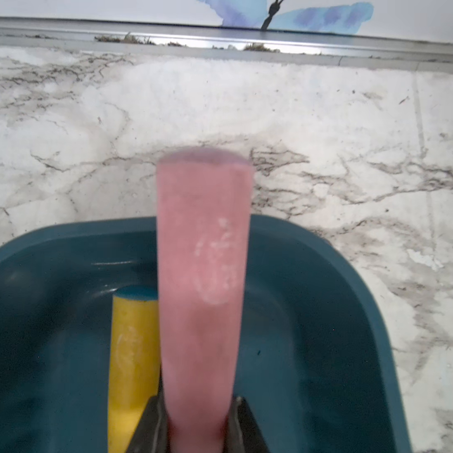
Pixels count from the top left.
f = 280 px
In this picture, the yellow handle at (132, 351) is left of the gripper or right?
Left
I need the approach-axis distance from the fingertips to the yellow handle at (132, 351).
About 0.030 m
